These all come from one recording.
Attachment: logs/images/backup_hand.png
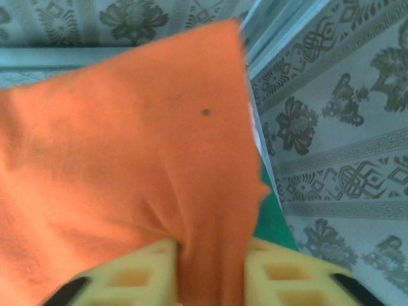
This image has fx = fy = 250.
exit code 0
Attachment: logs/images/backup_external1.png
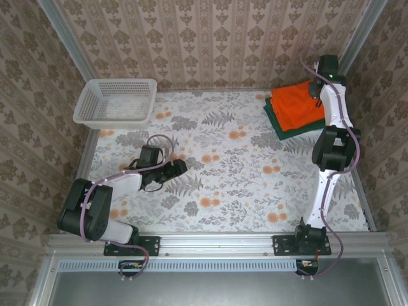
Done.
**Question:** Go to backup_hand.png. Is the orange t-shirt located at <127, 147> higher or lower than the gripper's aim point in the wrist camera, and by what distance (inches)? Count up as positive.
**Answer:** 1

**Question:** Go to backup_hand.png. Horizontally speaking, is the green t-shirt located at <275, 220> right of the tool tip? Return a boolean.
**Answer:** True

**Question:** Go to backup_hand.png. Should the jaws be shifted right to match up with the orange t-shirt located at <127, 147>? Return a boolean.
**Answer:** False

